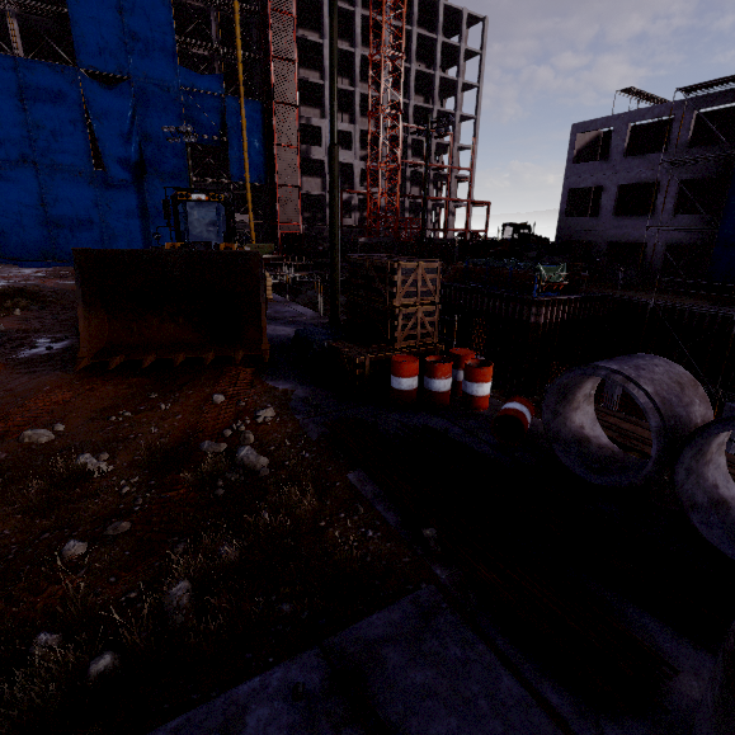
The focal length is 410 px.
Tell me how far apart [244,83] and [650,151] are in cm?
4217

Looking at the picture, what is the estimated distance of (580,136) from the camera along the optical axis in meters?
31.7

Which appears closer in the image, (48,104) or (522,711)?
(522,711)

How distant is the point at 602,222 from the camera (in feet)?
99.1

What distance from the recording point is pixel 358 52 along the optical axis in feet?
154

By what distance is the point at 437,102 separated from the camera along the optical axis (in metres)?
53.7

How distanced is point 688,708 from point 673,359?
25.6 meters

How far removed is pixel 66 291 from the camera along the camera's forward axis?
68.5 ft

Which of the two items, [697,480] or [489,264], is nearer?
[697,480]

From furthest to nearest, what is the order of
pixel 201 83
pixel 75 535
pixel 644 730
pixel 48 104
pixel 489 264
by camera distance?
pixel 201 83 → pixel 48 104 → pixel 489 264 → pixel 75 535 → pixel 644 730

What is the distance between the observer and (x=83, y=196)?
3738cm

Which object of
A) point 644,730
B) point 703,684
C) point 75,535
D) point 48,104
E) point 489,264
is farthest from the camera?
point 48,104

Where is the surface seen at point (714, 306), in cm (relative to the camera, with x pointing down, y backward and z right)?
(-321, -2065, 1814)

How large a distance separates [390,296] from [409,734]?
22.9 feet

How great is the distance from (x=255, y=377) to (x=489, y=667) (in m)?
7.36

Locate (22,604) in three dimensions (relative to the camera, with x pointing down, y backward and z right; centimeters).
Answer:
(214, -383, -312)

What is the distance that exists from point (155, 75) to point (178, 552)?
47.1 meters

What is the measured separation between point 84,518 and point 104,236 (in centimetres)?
4277

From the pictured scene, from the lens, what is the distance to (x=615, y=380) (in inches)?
195

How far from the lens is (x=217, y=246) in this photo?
39.6ft

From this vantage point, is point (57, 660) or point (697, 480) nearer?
point (57, 660)

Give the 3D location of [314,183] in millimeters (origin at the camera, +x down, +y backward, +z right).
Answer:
(-24287, -52957, -6927)

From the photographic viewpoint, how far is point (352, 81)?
51.6 meters
